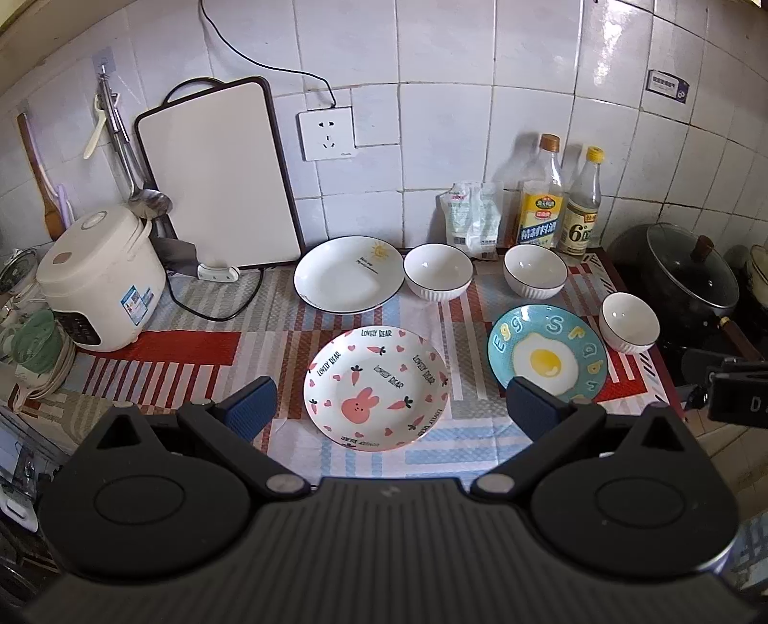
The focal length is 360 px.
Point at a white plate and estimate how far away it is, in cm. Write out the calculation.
Pixel: (348, 274)
Edges: (294, 275), (404, 275)
Size in the image = 404 - 294 = 110 px
Real size ≈ 20.0 cm
Distance = focal length · real size / size in the image = 360 · 20.0 / 110 = 65.5 cm
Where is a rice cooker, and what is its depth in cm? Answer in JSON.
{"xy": [102, 276], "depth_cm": 46.8}
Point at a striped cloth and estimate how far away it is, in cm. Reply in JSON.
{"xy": [185, 356], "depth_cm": 55.9}
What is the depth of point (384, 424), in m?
0.465
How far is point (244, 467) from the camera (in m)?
0.065
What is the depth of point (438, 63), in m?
0.467
